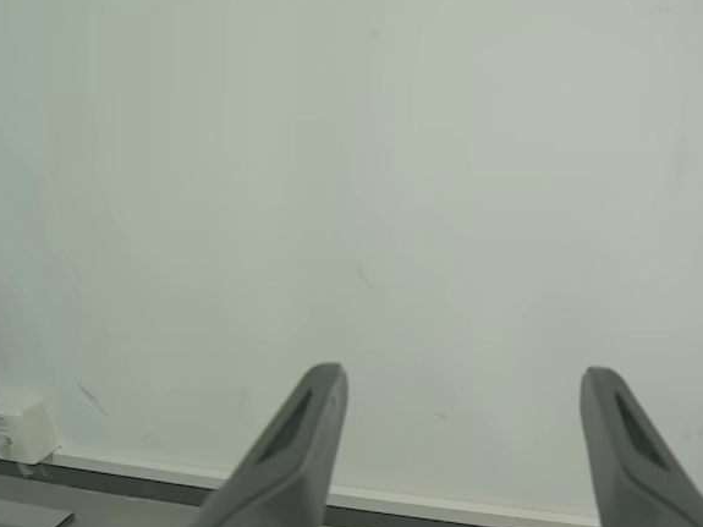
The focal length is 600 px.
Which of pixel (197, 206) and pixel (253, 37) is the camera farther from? pixel (197, 206)
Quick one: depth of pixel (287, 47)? about 628 millimeters
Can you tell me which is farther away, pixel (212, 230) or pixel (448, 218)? pixel (212, 230)
